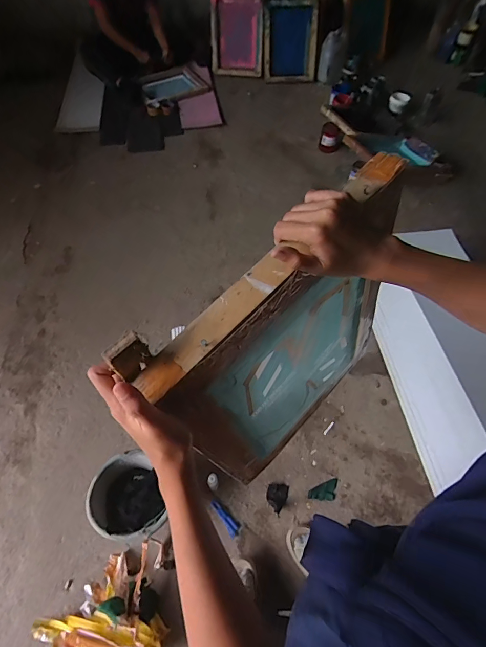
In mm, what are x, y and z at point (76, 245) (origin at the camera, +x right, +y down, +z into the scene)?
(-759, -355, 1665)

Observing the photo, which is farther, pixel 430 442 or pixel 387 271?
pixel 430 442

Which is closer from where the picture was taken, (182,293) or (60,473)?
(60,473)

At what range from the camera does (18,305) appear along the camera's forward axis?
153.5cm

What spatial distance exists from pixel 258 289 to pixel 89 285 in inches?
55.46

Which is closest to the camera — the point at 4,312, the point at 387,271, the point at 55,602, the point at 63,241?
the point at 387,271

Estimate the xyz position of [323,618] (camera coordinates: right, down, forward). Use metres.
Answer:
(0.088, 0.323, 0.398)

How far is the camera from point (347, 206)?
0.35 m

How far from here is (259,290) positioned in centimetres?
34.2

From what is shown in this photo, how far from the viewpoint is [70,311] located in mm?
1518

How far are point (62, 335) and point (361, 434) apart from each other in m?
1.22

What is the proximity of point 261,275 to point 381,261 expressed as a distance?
11.8 centimetres

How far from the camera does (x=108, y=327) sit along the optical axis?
150.8 centimetres

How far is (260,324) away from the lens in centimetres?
36.6

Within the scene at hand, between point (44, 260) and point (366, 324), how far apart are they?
1.59 m

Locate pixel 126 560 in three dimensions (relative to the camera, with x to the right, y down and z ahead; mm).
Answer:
(-342, 698, 1071)

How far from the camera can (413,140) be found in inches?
88.77

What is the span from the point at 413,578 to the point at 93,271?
5.308ft

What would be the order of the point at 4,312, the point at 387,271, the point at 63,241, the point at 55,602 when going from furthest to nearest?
the point at 63,241 > the point at 4,312 > the point at 55,602 > the point at 387,271

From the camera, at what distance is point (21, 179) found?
2.05m

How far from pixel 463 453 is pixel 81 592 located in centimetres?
120.6

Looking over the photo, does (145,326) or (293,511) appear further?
(145,326)

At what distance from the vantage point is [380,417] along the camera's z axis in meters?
1.37
